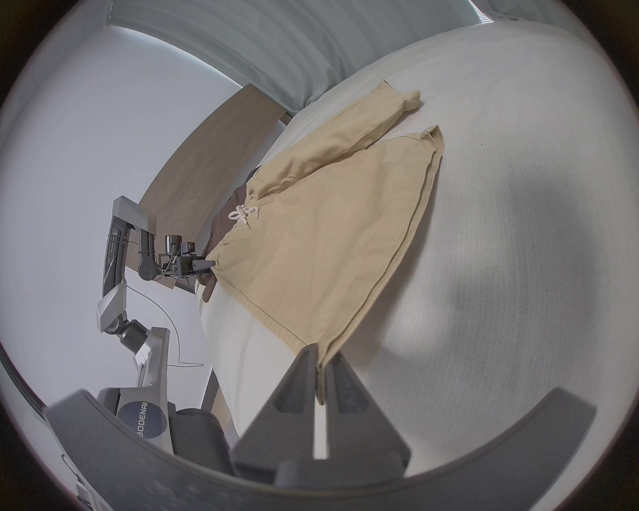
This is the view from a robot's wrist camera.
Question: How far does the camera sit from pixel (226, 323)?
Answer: 11.4 inches.

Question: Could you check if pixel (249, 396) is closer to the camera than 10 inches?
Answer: Yep.

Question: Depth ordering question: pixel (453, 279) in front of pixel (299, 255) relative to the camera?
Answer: Yep.

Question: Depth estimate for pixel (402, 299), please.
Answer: 4.1 inches.

